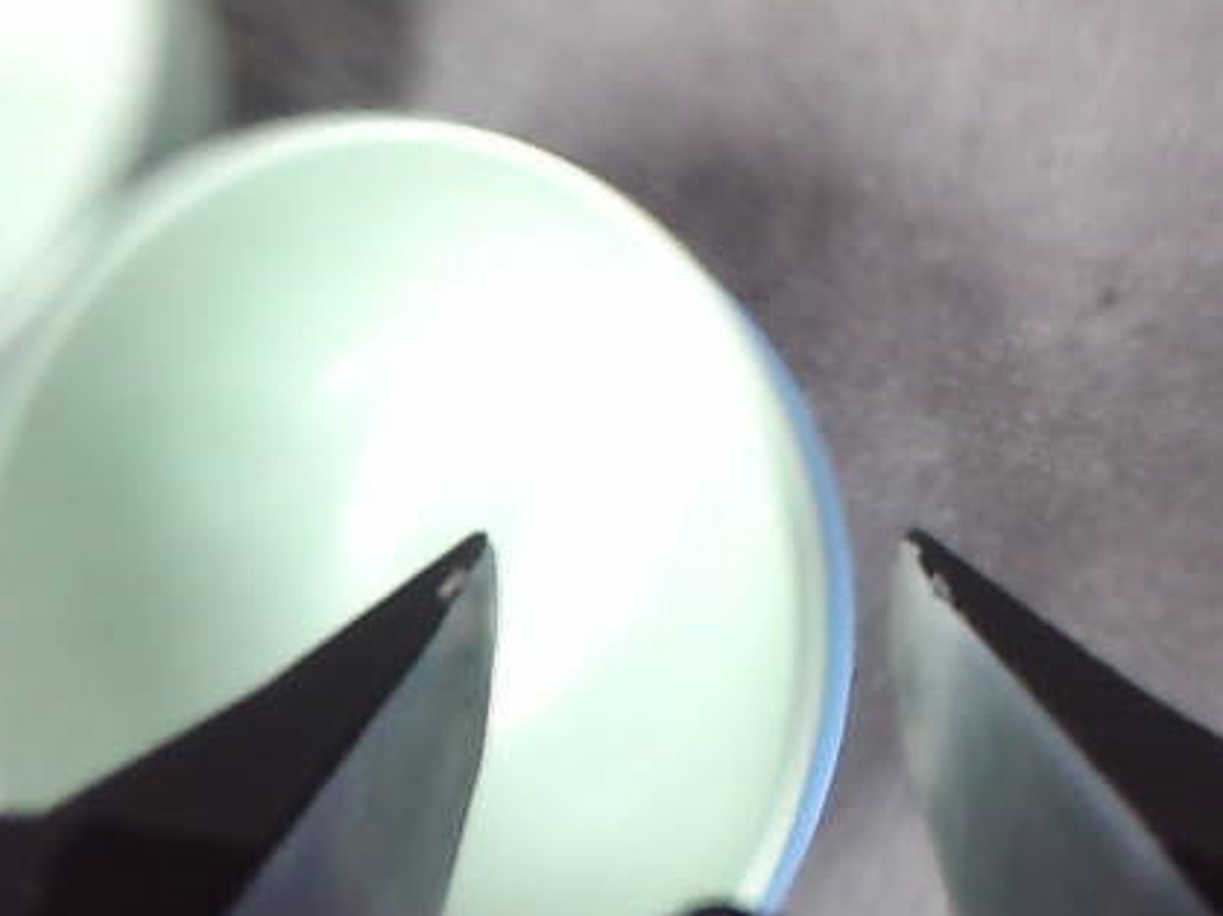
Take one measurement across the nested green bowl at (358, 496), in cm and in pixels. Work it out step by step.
True size ≈ 13.7 cm
Opposite edges: (1, 375), (839, 737)
Size in the image = √((839 - 1)² + (737 - 375)²) = 913 px
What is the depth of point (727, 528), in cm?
21.5
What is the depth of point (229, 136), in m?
0.286
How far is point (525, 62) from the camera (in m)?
0.270
